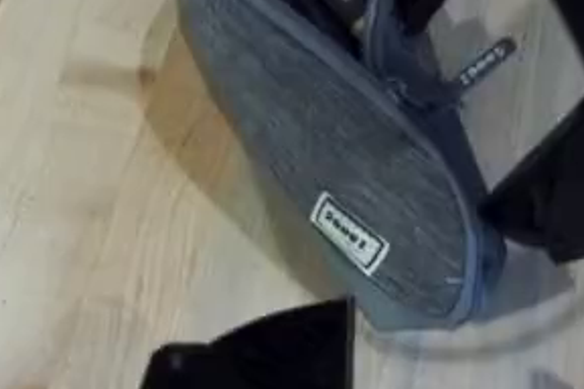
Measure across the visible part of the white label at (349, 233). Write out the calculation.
Physical span ≈ 3.8 cm
Endpoints: (316, 203), (380, 262)
Span in the image = sqrt((380 - 316)^2 + (262 - 203)^2) = 87 px
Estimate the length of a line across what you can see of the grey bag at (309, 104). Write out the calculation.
Physical span ≈ 9.4 cm
Endpoints: (237, 130), (432, 62)
Span in the image = sqrt((432 - 237)^2 + (130 - 62)^2) = 207 px
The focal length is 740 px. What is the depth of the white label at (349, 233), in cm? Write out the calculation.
Depth = focal length * physical span / span in the image = 740 * 3.8 / 87 = 32.3 cm
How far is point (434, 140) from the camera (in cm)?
28.5
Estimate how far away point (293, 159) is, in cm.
31.8
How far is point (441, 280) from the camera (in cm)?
30.3
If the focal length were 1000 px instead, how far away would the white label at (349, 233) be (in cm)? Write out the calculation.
Depth = focal length * physical span / span in the image = 1000 * 3.8 / 87 = 43.7 cm
